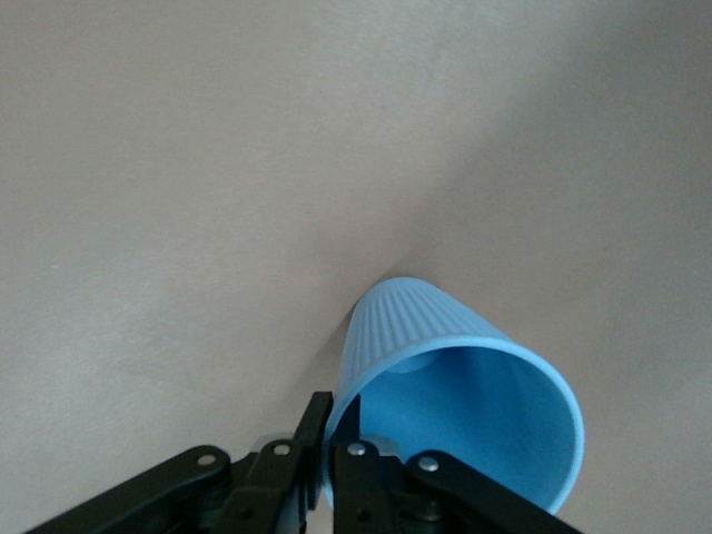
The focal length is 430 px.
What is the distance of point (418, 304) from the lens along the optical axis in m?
0.171

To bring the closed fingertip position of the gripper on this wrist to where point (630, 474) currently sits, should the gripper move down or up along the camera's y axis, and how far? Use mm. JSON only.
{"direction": "down", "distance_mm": 61}

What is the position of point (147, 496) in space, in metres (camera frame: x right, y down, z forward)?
(-0.048, 0.051, 0.097)

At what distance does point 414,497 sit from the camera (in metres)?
0.108

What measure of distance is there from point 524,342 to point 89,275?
0.234 meters

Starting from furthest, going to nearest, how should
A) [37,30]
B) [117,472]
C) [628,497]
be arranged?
[628,497]
[117,472]
[37,30]

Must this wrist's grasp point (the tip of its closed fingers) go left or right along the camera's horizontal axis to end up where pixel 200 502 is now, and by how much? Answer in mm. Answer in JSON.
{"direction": "left", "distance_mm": 28}

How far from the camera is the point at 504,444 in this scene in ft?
0.559

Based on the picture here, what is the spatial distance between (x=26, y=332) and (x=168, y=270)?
0.081 m

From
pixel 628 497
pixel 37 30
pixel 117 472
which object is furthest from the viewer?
pixel 628 497

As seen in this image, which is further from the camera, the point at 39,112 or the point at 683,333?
the point at 683,333

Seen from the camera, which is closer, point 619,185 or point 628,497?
point 619,185

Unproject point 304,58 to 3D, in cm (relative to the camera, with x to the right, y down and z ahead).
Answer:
(-2.7, -10.2, 20.6)

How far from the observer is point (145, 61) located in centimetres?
20.2

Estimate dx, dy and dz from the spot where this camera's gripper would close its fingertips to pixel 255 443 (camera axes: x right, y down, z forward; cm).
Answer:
(-4.6, 3.1, 6.8)

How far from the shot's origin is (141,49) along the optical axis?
0.201 meters

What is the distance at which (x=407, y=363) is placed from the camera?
229 millimetres

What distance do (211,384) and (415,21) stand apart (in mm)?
212

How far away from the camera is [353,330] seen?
0.191 metres

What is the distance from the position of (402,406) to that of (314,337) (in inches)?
2.35

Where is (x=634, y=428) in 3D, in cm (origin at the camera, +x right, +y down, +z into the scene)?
(16.4, 9.4, 25.4)

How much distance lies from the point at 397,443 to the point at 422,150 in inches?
5.47

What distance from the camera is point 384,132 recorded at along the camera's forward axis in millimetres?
215

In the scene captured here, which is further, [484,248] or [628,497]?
[628,497]

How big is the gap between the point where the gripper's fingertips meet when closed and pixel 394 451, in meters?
0.026

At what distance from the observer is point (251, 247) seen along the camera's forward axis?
8.70 inches

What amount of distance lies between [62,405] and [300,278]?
5.75 inches
